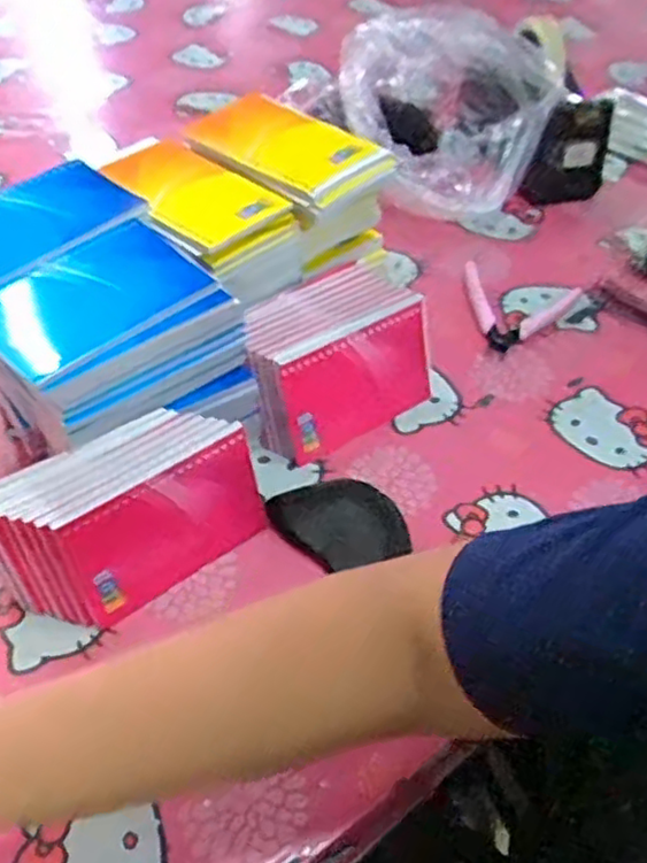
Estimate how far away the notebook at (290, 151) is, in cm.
55.3
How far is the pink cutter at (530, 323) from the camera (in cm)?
65.9
